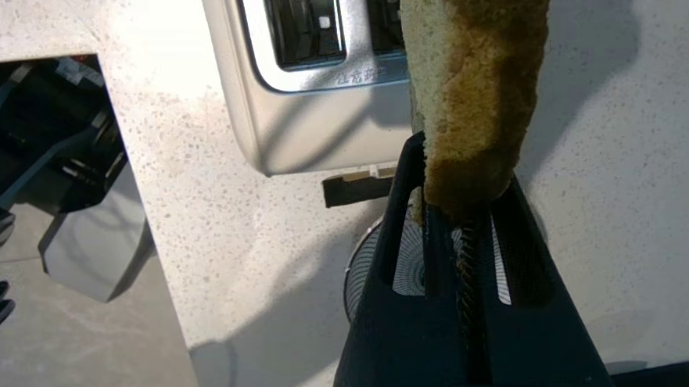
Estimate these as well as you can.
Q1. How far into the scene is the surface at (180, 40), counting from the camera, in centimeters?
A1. 35.3 cm

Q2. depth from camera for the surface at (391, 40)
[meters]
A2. 0.207 m

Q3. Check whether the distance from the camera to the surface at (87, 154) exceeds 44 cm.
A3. yes

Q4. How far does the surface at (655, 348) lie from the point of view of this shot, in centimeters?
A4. 52.3 cm

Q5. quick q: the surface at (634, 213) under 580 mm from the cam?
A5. yes

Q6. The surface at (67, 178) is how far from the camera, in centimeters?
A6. 114.5 cm

